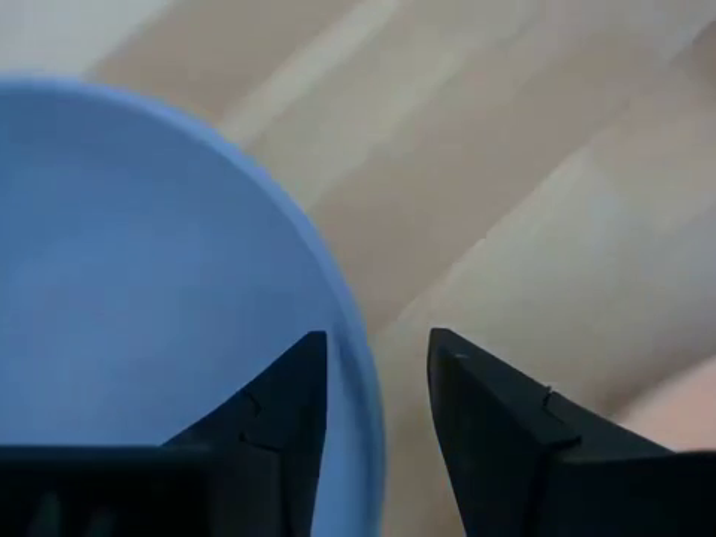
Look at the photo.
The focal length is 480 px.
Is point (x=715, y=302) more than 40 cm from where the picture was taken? no
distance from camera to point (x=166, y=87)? 16.8 cm
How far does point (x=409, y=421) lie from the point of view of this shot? 16.0 cm
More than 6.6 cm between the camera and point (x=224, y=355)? yes
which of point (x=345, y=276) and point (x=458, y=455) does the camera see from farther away point (x=345, y=276)
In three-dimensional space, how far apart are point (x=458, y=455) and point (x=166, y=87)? 15.4 cm
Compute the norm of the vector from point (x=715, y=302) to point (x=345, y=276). 12.8 cm
